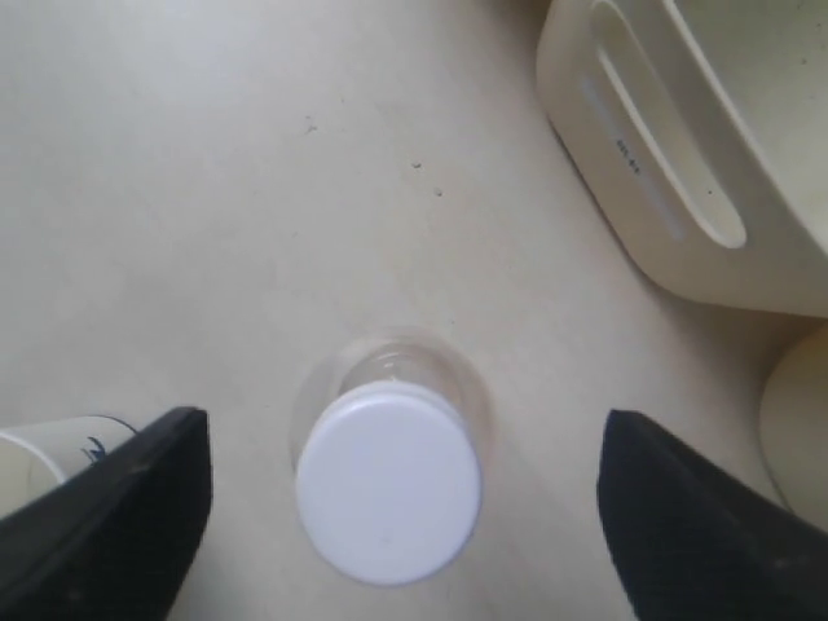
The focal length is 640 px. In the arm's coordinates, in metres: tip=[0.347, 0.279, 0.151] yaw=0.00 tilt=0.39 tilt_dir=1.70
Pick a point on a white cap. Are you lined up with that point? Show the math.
White cap: pixel (387, 481)
Spot straight below the gripper: (411, 441)
Error right in the picture ≈ -0.005 m
Error up in the picture ≈ -0.008 m
Picture right, in the arm's axes = (cos(yaw), sin(yaw)) = (cos(0.00), sin(0.00)) = (1.000, 0.000)
Picture up, in the arm's axes = (-sin(yaw), cos(yaw)) = (0.000, 1.000)
Move = error right * picture right + error up * picture up = -0.005 * (1.000, 0.000) + (-0.008) * (0.000, 1.000) = (-0.005, -0.008) m
Target = tip + move = (0.347, 0.279) + (-0.005, -0.008) = (0.342, 0.271) m
Distance to move = sqrt((-0.005)^2 + (-0.008)^2) = 0.009 m
Lined up (within 0.02 m)? 0.009 < 0.02, so yes
